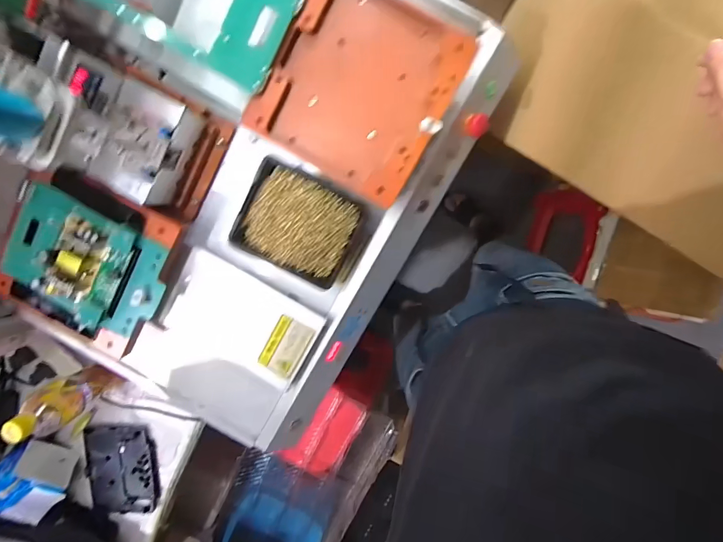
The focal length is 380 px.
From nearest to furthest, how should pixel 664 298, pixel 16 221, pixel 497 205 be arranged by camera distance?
pixel 16 221 → pixel 664 298 → pixel 497 205

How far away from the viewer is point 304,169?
43.8 cm

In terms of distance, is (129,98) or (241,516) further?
(241,516)

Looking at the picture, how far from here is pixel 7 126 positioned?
268mm

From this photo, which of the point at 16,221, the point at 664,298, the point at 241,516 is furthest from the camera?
the point at 241,516

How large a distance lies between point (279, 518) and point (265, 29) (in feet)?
3.826

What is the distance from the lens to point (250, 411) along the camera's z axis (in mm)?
752

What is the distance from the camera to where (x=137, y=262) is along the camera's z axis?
0.462 metres

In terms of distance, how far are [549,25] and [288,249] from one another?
0.466 meters

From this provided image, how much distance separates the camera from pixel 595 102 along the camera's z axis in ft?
1.784

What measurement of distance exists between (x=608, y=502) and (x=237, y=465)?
3.223 feet

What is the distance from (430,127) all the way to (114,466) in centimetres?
84.6

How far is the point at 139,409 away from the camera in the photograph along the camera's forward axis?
734mm

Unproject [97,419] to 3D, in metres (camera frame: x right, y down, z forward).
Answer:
(-0.521, 0.292, 0.744)

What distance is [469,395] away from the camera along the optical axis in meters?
0.357

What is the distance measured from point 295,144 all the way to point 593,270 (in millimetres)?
831

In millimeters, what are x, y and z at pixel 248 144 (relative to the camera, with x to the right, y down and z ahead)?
(-149, -168, 498)

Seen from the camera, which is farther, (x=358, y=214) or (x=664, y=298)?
(x=664, y=298)

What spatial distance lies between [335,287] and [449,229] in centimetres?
112.9

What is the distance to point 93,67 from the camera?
0.384 m

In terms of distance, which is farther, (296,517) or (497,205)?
(497,205)

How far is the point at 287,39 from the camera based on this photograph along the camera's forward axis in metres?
0.409

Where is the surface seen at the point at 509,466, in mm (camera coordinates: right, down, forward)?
(128, 169, 326)
